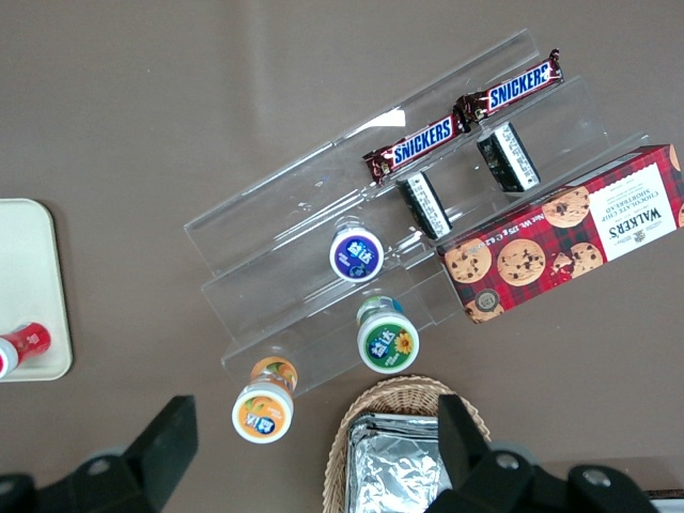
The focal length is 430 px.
Find the foil-filled tan basket. Give the pixel, then the depth in cm.
x=401, y=454, 56.1 centimeters

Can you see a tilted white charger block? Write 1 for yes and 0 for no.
0

